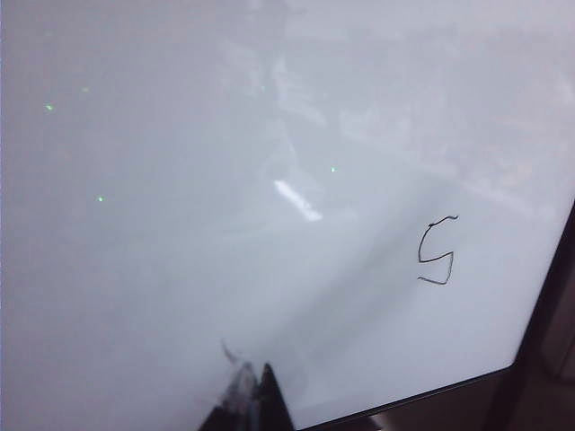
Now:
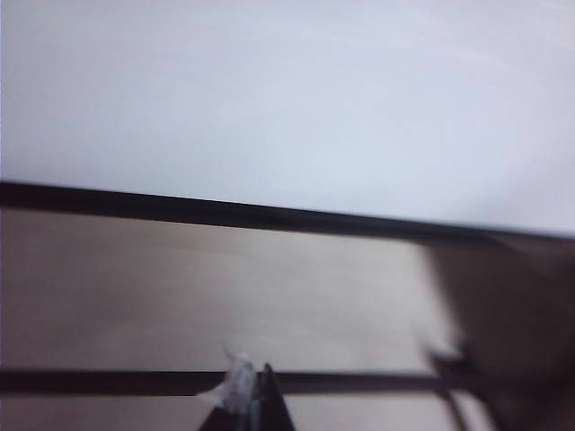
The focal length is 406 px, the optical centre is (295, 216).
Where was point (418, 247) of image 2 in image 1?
out of view
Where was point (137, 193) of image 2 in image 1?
out of view
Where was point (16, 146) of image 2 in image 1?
out of view
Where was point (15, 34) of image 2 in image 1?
out of view
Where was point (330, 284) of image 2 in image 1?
out of view
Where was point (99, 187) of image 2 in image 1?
out of view
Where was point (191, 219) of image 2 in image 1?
out of view
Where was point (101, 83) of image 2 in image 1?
out of view
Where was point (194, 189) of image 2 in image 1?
out of view
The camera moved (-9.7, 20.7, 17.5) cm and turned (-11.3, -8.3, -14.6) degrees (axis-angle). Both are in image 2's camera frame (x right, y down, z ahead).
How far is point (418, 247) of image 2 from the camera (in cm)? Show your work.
Match in image 1: out of view, so can't triangulate
Depth ≈ 55.4 cm
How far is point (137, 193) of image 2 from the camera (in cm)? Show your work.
Match in image 1: out of view, so can't triangulate
Depth ≈ 43.8 cm
